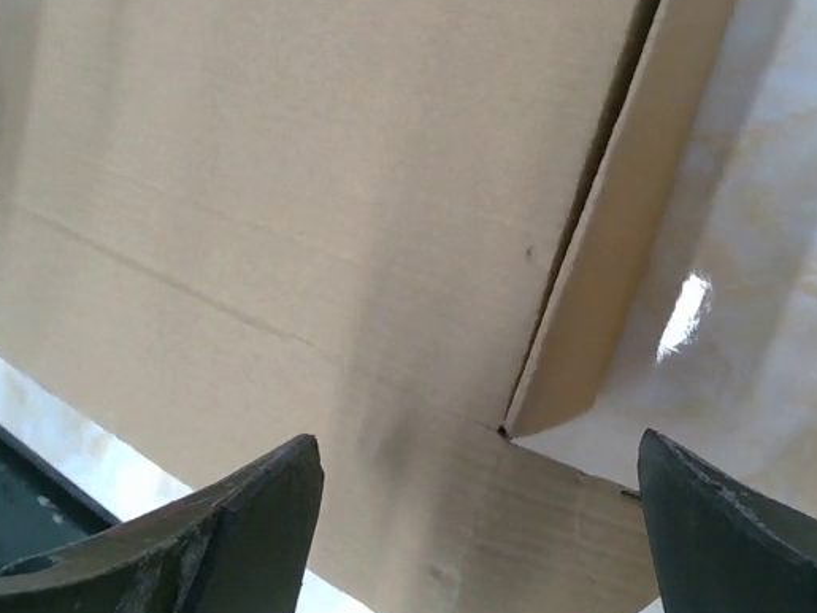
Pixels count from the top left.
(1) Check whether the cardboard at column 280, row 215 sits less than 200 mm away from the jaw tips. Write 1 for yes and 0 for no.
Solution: 1
